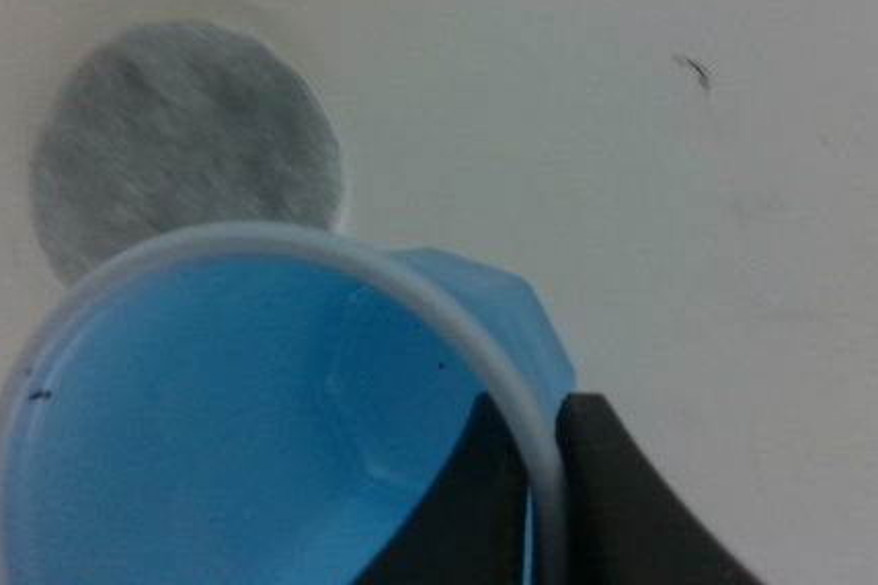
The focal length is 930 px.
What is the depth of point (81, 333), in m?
0.15
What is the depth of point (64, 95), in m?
0.26
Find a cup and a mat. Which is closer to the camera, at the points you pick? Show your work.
Cup: pixel (224, 421), depth ≈ 15.5 cm
Mat: pixel (183, 144), depth ≈ 25.0 cm
Comparison: 15.5 < 25.0
Answer: cup
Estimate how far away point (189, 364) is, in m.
0.15
